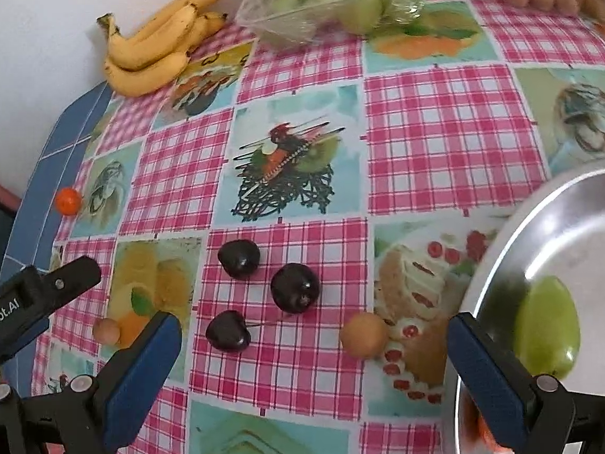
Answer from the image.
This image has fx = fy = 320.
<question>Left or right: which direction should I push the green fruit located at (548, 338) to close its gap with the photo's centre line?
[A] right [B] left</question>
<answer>B</answer>
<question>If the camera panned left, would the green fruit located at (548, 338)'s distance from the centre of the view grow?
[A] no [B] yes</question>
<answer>B</answer>
